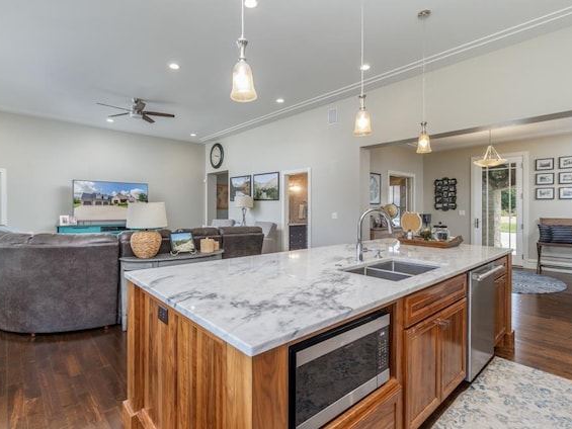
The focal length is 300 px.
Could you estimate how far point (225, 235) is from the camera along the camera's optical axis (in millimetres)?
4178

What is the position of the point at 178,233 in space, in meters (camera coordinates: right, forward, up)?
(-1.23, 3.43, -0.21)

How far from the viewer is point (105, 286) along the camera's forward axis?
3.07m

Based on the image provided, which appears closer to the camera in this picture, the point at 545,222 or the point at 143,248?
the point at 143,248

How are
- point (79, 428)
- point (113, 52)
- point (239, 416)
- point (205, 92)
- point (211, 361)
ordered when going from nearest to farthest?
point (239, 416) < point (211, 361) < point (79, 428) < point (113, 52) < point (205, 92)

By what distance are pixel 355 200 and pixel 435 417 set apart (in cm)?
345

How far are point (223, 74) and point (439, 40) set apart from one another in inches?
107

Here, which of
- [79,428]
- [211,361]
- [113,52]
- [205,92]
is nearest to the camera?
[211,361]

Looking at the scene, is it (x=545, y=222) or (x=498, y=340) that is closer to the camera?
(x=498, y=340)

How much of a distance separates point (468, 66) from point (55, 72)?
5.44m

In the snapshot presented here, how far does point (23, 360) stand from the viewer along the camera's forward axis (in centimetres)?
243

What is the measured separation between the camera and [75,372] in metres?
2.27

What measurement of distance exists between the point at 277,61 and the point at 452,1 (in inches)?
76.4

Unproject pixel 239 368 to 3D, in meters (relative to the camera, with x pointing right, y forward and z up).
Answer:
(-0.14, 0.90, -0.46)

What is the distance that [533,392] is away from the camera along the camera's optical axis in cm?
215

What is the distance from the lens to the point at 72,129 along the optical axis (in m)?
6.52

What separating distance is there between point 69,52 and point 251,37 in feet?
7.38

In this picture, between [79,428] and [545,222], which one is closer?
[79,428]

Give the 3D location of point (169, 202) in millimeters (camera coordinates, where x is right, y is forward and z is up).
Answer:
(-3140, 8037, 313)

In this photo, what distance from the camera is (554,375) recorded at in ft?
7.73

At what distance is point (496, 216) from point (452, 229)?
0.94 metres

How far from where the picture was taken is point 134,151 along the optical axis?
7.40 m

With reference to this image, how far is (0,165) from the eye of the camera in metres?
5.74
